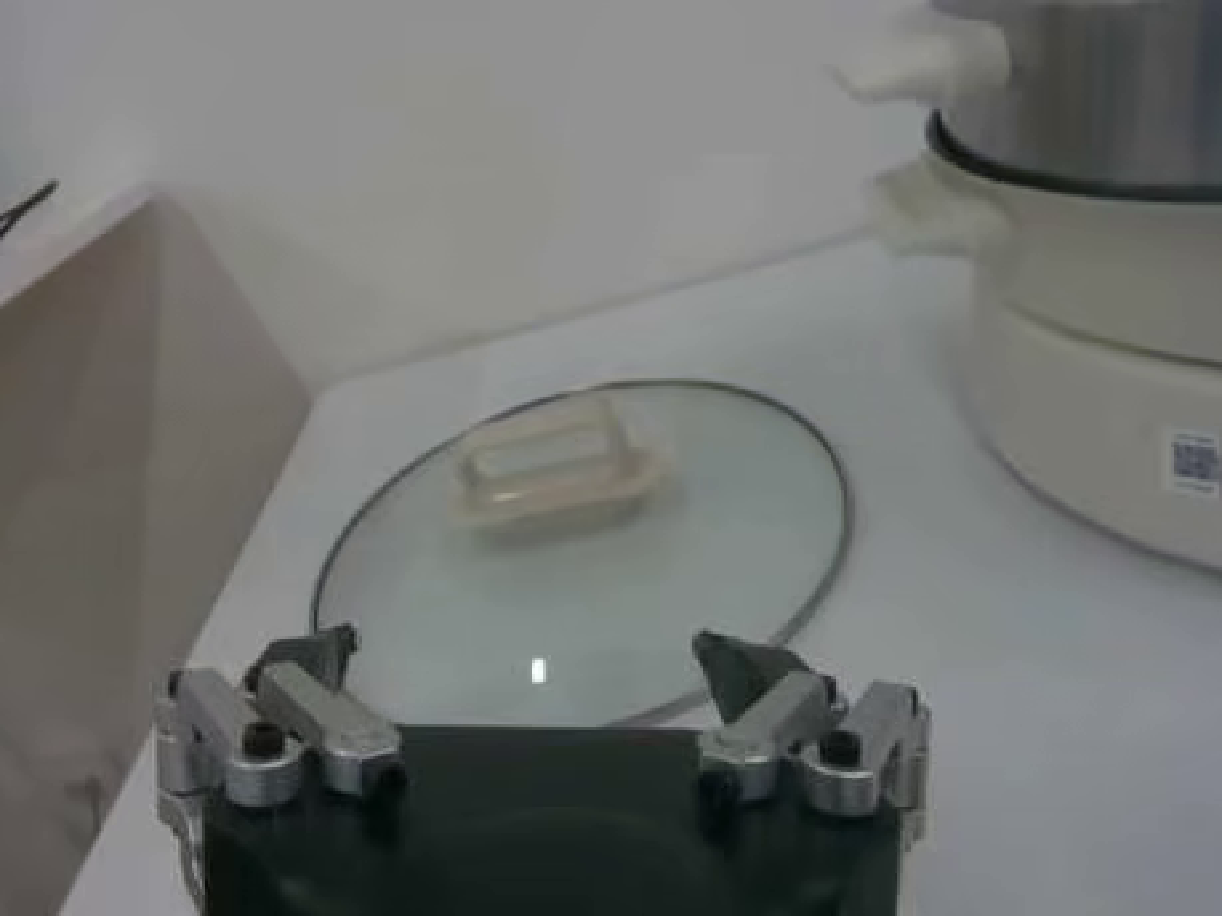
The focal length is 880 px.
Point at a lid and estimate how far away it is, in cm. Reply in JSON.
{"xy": [629, 520], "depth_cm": 45.3}
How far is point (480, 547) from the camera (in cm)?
47.6
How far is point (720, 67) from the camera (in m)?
0.594
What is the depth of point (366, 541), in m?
0.514
